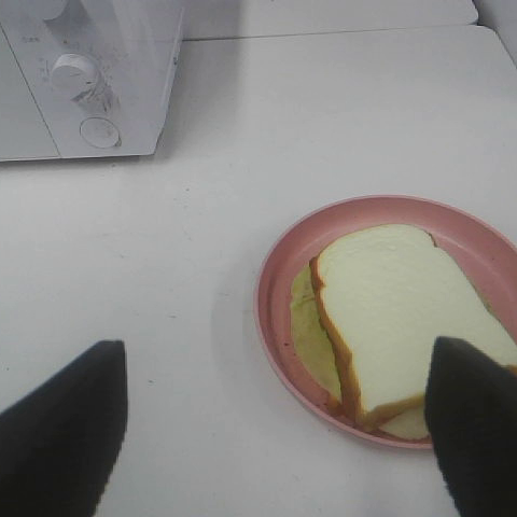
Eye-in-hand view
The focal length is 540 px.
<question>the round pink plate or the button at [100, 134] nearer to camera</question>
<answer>round pink plate</answer>
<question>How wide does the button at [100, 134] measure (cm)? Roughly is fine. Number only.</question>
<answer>3</answer>
